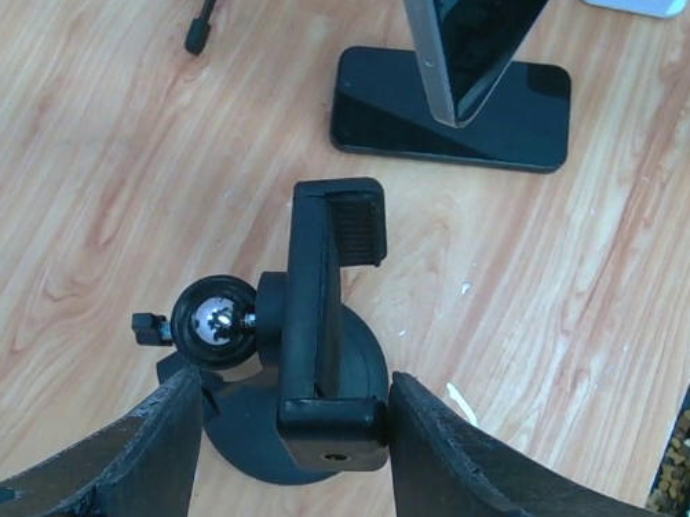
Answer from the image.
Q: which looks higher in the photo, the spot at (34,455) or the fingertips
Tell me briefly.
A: In the photo, the fingertips appear higher than the spot at (34,455).
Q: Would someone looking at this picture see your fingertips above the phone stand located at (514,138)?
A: No.
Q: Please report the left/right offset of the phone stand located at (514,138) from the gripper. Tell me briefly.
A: 13.3 cm right or so.
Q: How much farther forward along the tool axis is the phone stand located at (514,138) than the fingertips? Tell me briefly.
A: 23.4 cm.
